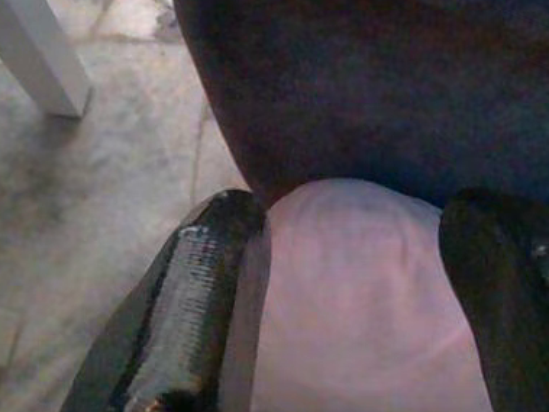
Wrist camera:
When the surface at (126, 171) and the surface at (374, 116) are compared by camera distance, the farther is the surface at (126, 171).
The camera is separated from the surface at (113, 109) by 72.9 cm.
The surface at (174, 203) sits 68.2 cm from the camera.
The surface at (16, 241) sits 67.4 cm from the camera.
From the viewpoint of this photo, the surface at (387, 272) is 29.5 cm away.
